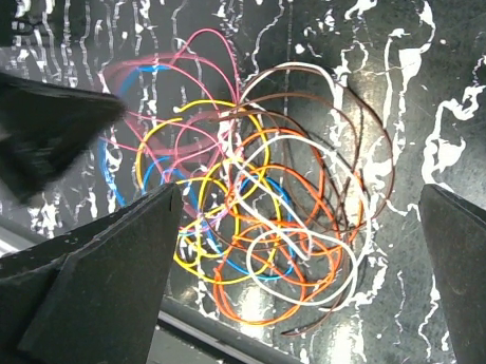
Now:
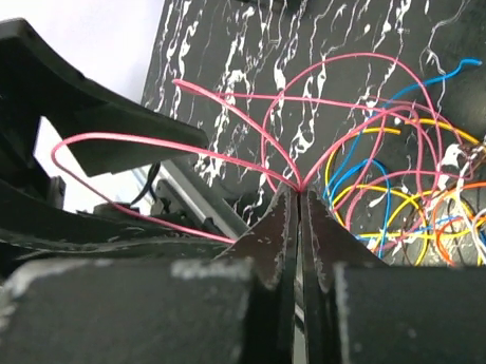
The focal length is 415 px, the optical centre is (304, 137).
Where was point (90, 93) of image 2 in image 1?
moved
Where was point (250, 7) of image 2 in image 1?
[22, 49]
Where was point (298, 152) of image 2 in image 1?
[113, 172]
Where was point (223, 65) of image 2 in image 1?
hidden
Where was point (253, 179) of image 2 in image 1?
[86, 214]
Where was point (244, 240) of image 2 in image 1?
on the gripper
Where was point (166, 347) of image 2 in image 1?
on the gripper
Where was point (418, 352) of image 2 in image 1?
on the gripper
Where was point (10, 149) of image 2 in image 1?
out of view
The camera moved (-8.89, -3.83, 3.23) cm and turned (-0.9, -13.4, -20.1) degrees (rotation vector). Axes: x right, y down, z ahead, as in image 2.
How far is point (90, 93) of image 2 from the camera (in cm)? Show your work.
Match in image 1: it moved, so can't triangulate
Estimated depth: about 21.8 cm
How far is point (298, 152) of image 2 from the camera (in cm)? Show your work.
Match in image 1: (113, 172)
Lens distortion: small
Without the rotation = (113, 172) rotated by (0.9, 13.4, 20.1) degrees = (220, 117)
Shift in x = 220 - 298 = -78 px
Pixels from centre = 220 - 304 = -84 px
Depth = (focal length * move right - pixels from centre * move ahead) / shift = (415 * (-8.89) - (-84) * 3.23) / (-78) = (-3689.35 - (-271.32)) / (-78) = -3418.03 / (-78) = 43.8 cm
